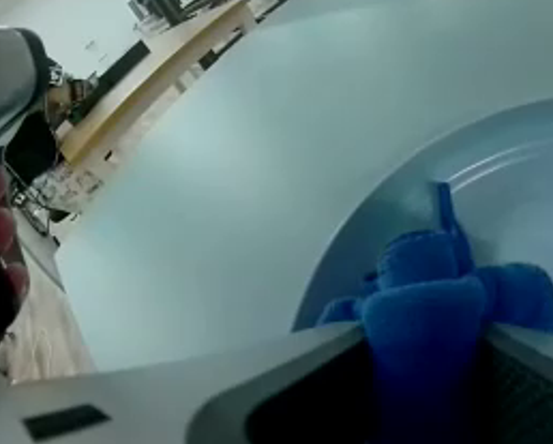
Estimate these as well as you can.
Prompt: Along the viewing direction, how far away is the spot at column 168, row 264? Measure in centimeters. Use a full sentence.
Response: Along the camera's viewing axis, the spot at column 168, row 264 is 30.4 cm out.

Prompt: Along the viewing direction, how far away is the spot at column 513, row 3? Measure in centimeters. Use a full sentence.
Response: Along the camera's viewing axis, the spot at column 513, row 3 is 22.1 cm out.

Prompt: Along the viewing direction, how far away is the spot at column 331, row 89? Measure in centimeters. Use a full sentence.
Response: Along the camera's viewing axis, the spot at column 331, row 89 is 31.1 cm out.

Prompt: Along the viewing direction, how far away is the spot at column 371, row 183? Measure in centimeters. Use a full sentence.
Response: Along the camera's viewing axis, the spot at column 371, row 183 is 21.0 cm out.

Prompt: Along the viewing direction, how far away is the spot at column 395, row 354? Measure in centimeters. Use a full sentence.
Response: Along the camera's viewing axis, the spot at column 395, row 354 is 8.9 cm out.

Prompt: Along the viewing direction, how far away is the spot at column 434, row 89? Measure in centimeters. Use a full sentence.
Response: Along the camera's viewing axis, the spot at column 434, row 89 is 22.3 cm out.

Prompt: Work out how far the spot at column 168, row 264 is from the spot at column 395, row 354. Measure in centimeters. Use a full sentence.
Response: A straight line from the spot at column 168, row 264 to the spot at column 395, row 354 would be 25.0 cm long.

